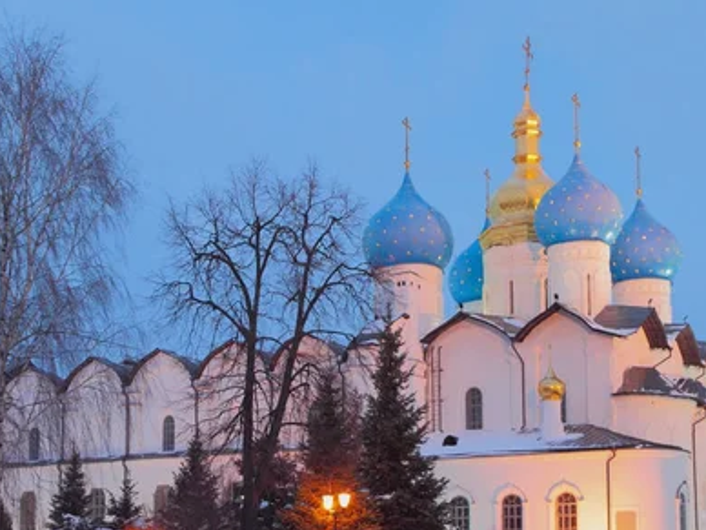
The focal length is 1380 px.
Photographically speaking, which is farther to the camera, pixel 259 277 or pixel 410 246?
pixel 410 246

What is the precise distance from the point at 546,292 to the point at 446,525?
1417cm

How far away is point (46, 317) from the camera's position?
59.7 ft

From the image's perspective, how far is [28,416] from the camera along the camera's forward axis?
1890 cm

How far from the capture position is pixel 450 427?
38431 mm

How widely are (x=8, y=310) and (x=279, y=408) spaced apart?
225 inches

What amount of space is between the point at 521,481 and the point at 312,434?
982 cm

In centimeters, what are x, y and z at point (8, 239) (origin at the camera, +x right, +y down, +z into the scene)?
(-461, -34, 1841)

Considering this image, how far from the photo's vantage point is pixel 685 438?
122ft

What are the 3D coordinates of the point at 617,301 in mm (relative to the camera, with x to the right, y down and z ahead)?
(8166, 1124, 42488)

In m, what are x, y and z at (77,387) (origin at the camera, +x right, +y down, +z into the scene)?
(-3.76, 1.66, 18.72)

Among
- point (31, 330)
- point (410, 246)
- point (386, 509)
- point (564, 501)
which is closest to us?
point (31, 330)

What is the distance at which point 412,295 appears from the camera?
40872 millimetres

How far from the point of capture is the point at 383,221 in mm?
41756

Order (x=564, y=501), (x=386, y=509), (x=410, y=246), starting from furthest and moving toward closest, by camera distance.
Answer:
1. (x=410, y=246)
2. (x=564, y=501)
3. (x=386, y=509)

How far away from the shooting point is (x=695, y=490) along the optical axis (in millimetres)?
37239

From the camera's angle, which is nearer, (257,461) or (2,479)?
(2,479)

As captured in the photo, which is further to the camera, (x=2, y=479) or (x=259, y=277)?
(x=259, y=277)

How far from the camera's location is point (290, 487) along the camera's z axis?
31496mm

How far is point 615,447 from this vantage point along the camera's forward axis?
34102 millimetres

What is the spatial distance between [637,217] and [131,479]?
702 inches

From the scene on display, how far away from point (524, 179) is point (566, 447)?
1212cm

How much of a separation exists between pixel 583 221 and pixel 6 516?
19.1 m
